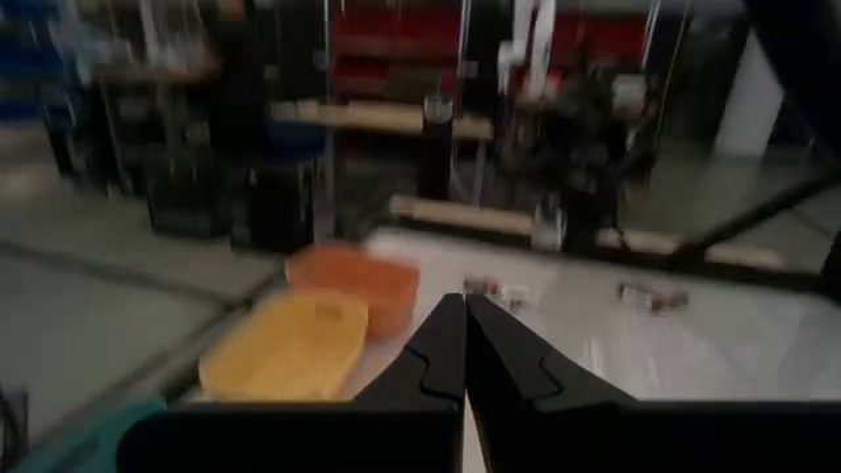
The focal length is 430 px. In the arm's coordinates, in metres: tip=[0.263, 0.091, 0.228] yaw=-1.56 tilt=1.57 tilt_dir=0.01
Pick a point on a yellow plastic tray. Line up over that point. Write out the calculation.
Yellow plastic tray: at (284, 359)
Where the gripper would land: below the picture
Error right in the picture: about -0.142 m
Error up in the picture: about 0.279 m
Picture right, in the arm's axes = (cos(yaw), sin(yaw)) = (cos(-1.56), sin(-1.56)) = (0.011, -1.000)
Picture up, in the arm's axes = (-sin(yaw), cos(yaw)) = (1.000, 0.011)
Move = error right * picture right + error up * picture up = -0.142 * (0.011, -1.000) + 0.279 * (1.000, 0.011) = (0.277, 0.145) m
Target = tip + move = (0.263, 0.091) + (0.277, 0.145) = (0.540, 0.236) m
Length of the move = sqrt(0.277^2 + 0.145^2) = 0.313 m
Lined up already (within 0.02 m)? 0.313 >= 0.02, so no
